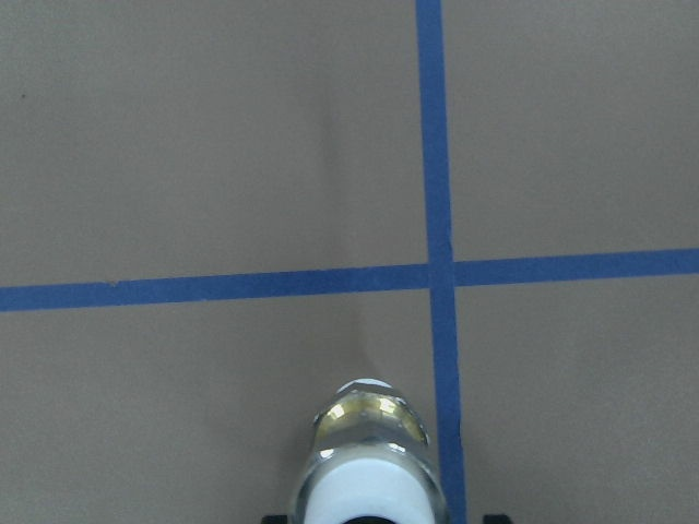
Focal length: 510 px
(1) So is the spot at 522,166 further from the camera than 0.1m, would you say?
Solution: yep
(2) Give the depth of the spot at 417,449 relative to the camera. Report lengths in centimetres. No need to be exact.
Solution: 16
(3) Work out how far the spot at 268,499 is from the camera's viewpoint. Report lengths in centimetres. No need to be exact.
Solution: 21
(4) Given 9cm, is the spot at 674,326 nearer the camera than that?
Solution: nope
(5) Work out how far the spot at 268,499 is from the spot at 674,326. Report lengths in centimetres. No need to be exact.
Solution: 18
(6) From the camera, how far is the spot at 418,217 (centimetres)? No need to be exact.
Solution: 20
